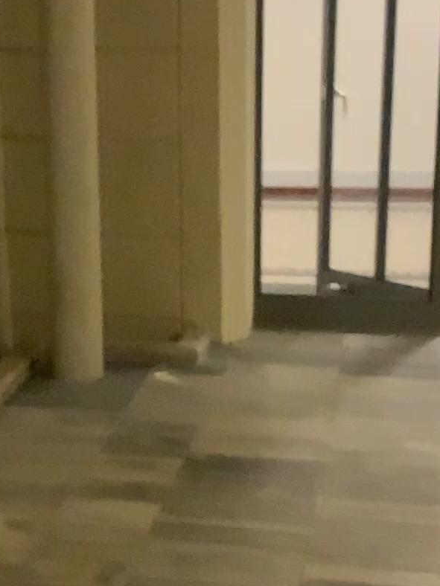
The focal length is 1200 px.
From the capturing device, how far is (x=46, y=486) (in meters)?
3.77

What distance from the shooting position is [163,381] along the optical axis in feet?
15.8

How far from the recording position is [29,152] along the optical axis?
4734mm

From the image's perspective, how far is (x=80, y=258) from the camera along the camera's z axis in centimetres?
470

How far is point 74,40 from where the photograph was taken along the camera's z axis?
4536mm

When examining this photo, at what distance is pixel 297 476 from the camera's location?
152 inches

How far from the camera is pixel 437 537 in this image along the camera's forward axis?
3445mm

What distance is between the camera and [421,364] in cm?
502
